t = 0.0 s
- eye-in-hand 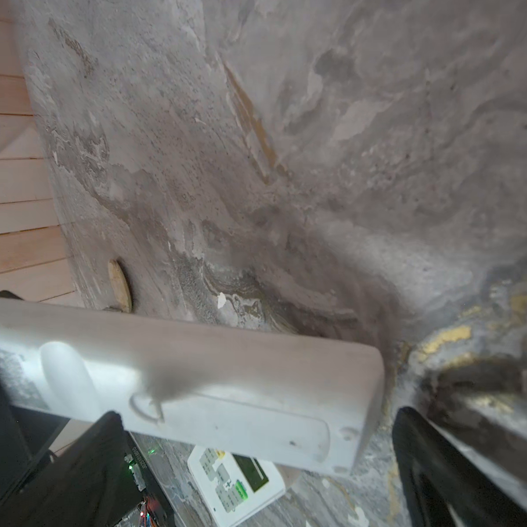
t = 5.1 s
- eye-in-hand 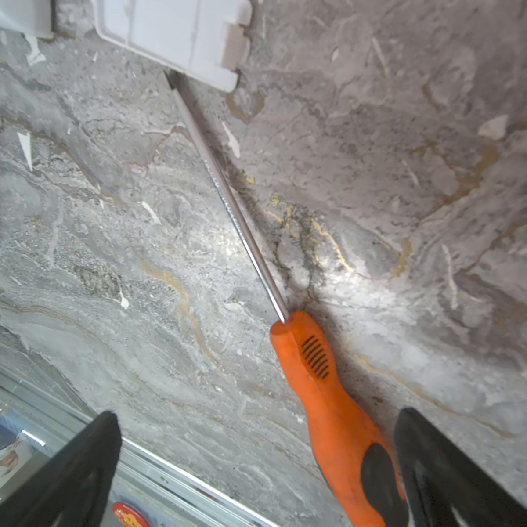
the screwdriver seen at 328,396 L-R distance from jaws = right 1.2 inches
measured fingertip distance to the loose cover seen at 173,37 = 5.0 inches
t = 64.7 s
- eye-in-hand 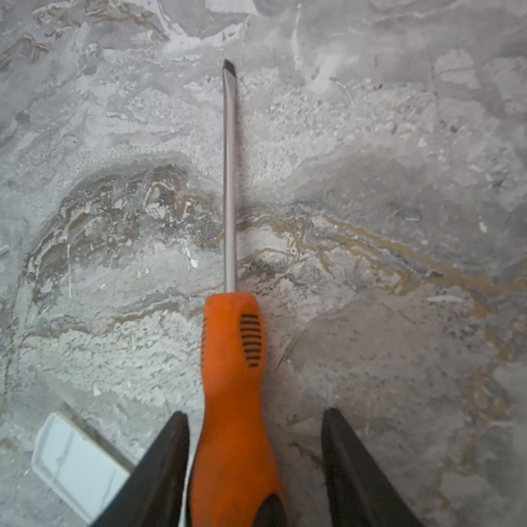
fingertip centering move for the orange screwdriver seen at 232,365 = left 0.2 inches, up 0.8 inches
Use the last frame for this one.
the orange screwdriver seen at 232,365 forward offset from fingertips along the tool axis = 0.2 inches
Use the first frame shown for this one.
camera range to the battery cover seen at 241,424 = 3.7 inches
